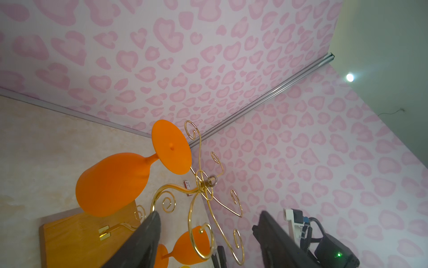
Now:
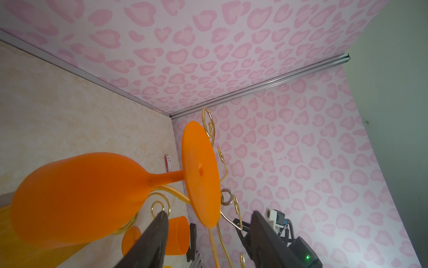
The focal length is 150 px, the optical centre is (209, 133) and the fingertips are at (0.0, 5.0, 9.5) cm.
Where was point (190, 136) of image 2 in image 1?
[158, 127]
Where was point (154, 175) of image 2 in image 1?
[147, 157]
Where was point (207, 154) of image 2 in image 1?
[178, 138]
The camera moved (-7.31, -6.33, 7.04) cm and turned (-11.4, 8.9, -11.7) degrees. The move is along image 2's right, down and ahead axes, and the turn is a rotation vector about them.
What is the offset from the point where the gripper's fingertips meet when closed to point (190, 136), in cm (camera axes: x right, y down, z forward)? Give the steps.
Match in image 1: (158, 127)
Lens distortion: small
With the camera's turn undone = (158, 127) rotated by (11.4, -8.9, 11.7) degrees = (134, 81)
Shift in x = 134 - 190 = -56 px
Pixels from centre = 134 - 209 = -75 px
Depth = (focal length × move right - pixels from centre × move ahead) / shift = (150 × (-7.31) - (-75) × 7.04) / (-56) = (-1096.5 - (-528)) / (-56) = -568.5 / (-56) = 10.2 cm
Right of the camera = (x - centre x) × depth / focal length = (190 - 209) × 10.2 / 150 = -1.3 cm
Down from the camera = (y - centre y) × depth / focal length = (136 - 133) × 10.2 / 150 = 0.2 cm
From the fingertips = (right, down, depth) - fingertips = (-1.3, 0.2, 10.2) - (0.0, 5.0, 9.5) = (-1.3, -4.8, 0.7) cm
Between the fingers? no
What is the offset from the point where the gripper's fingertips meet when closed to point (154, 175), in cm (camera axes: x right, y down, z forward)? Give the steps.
Match in image 1: (147, 157)
Lens distortion: small
With the camera's turn undone = (147, 157) rotated by (11.4, -8.9, 11.7) degrees = (117, 111)
Shift in y = 111 - 175 = -64 px
Pixels from centre = 111 - 133 = -22 px
Depth = (focal length × move down - pixels from centre × move ahead) / shift = (150 × (-6.33) - (-22) × 7.04) / (-64) = (-949.5 - (-154.88)) / (-64) = -794.62 / (-64) = 12.4 cm
Right of the camera ≈ -4.6 cm
Down from the camera ≈ 3.2 cm
From the fingertips = (right, down, depth) - fingertips = (-4.6, 3.2, 12.4) - (0.0, 5.0, 9.5) = (-4.6, -1.8, 2.9) cm
Between the fingers? no
